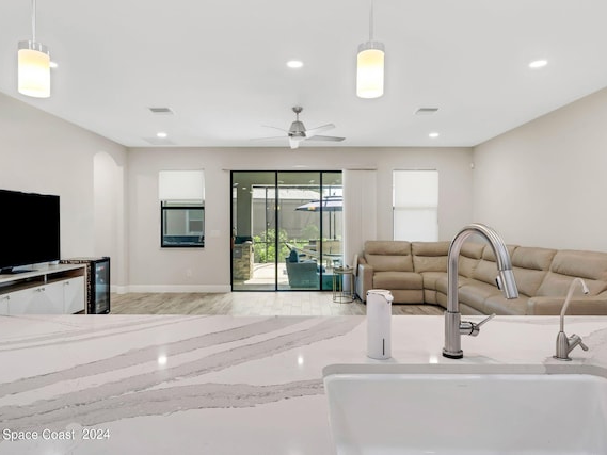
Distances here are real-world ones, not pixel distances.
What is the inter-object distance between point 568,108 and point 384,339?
4682 millimetres

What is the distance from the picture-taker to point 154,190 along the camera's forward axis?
22.4 feet

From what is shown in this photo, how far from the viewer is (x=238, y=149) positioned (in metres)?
6.81

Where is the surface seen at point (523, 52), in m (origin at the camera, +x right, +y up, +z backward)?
(1.75, 1.40, -3.05)

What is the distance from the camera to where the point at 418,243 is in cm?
655

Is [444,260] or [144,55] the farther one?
[444,260]

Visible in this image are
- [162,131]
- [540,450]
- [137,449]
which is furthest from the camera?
[162,131]

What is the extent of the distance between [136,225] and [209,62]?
174 inches

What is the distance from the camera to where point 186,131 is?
18.5ft

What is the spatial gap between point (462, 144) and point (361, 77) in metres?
5.73

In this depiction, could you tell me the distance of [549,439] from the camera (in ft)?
3.18

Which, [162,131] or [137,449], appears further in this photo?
[162,131]

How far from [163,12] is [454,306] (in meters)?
2.52

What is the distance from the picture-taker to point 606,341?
1213 millimetres

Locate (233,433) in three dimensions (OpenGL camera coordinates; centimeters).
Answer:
(-13, -37, -68)

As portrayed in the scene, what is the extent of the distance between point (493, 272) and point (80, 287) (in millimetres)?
5225

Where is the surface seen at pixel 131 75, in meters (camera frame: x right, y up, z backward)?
(-1.58, 1.40, -3.49)

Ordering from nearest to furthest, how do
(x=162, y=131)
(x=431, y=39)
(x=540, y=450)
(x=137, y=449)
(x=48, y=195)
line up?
(x=137, y=449)
(x=540, y=450)
(x=431, y=39)
(x=48, y=195)
(x=162, y=131)

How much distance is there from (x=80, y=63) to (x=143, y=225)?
3.96m

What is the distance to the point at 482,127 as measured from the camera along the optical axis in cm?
542

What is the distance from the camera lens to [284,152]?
22.3 feet

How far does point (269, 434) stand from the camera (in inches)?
26.6

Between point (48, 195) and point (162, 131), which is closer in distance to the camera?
point (48, 195)
